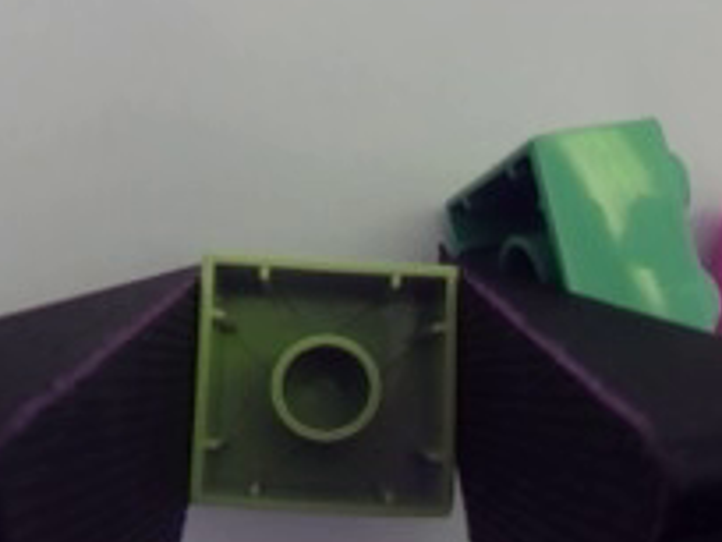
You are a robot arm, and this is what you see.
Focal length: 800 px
Quick check: how far is the spot at (x=270, y=61) from the spot at (x=366, y=157)? Use cm. Format: JSON
Answer: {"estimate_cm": 2.2}
What's the z-distance of the spot at (x=270, y=61) from the camera? Use cm. Format: JSON
Answer: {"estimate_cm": 12.5}
I want to know how far the spot at (x=362, y=518) is from the camera. Use cm. Format: JSON
Answer: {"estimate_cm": 11.7}
